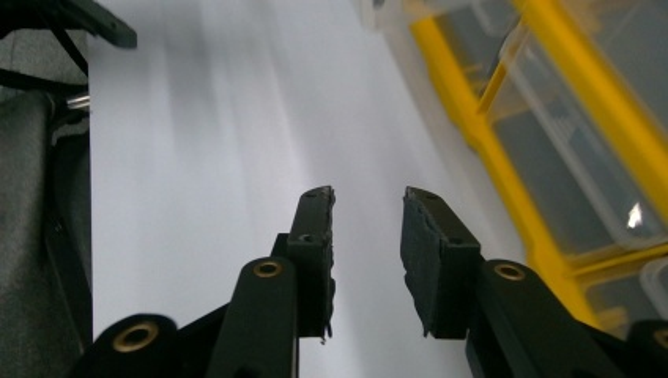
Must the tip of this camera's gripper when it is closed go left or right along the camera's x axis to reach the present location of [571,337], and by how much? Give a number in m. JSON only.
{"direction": "right", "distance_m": 0.028}

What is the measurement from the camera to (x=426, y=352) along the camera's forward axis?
21.7 centimetres

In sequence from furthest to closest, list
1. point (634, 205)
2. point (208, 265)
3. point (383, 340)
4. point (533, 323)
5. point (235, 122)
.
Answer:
point (235, 122) → point (208, 265) → point (383, 340) → point (634, 205) → point (533, 323)

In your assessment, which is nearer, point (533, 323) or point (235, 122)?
point (533, 323)

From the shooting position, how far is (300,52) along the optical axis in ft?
1.07

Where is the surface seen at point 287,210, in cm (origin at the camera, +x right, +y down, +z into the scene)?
(-3.5, 1.7, 26.4)

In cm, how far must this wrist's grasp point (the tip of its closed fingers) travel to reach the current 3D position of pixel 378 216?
14.5

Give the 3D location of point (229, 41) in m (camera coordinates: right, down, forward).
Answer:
(-0.104, -0.147, 0.341)

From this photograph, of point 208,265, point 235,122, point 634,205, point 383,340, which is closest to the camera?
point 634,205

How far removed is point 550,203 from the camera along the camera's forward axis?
206 mm

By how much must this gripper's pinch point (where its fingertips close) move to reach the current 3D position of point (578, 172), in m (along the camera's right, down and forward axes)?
(0.104, -0.014, 0.044)

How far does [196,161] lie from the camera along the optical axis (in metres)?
0.29

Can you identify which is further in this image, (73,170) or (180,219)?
(73,170)

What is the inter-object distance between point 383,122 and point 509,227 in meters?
0.13

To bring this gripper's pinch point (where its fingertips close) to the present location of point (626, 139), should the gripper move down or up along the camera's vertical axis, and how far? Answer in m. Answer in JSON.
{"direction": "up", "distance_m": 0.026}

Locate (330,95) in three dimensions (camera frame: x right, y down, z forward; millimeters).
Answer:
(-3, -83, 303)

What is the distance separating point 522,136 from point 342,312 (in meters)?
0.16

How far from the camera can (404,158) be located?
0.889ft

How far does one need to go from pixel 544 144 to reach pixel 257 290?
0.20 metres

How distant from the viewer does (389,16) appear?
0.17 m

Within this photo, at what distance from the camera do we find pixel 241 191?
274mm

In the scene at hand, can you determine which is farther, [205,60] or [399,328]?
[205,60]

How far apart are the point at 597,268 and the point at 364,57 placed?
24.0 centimetres

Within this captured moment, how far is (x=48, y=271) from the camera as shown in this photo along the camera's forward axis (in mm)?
264

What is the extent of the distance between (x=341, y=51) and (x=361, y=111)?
72 mm

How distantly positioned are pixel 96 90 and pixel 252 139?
168mm

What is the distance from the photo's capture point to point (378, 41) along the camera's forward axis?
12.65 inches
